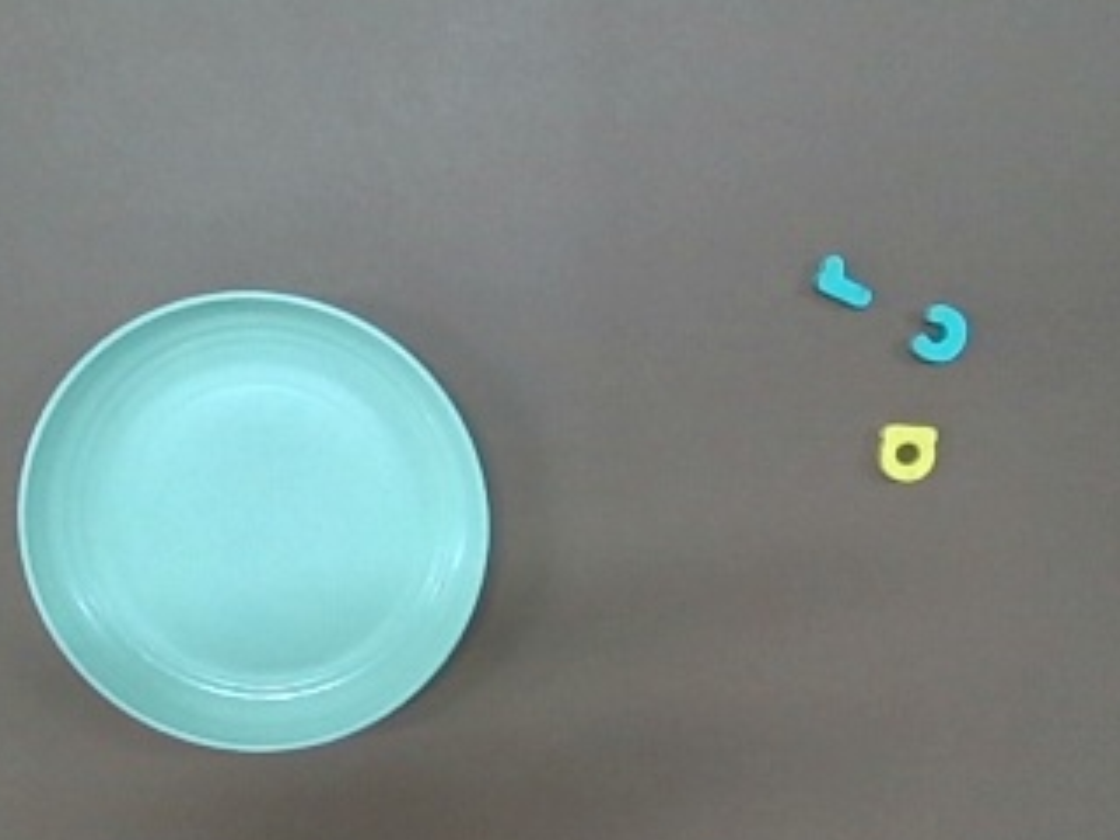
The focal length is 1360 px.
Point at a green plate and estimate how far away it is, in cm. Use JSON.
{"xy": [253, 512], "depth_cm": 59.5}
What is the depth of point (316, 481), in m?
0.594
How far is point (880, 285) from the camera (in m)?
0.597
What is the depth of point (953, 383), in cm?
60.7
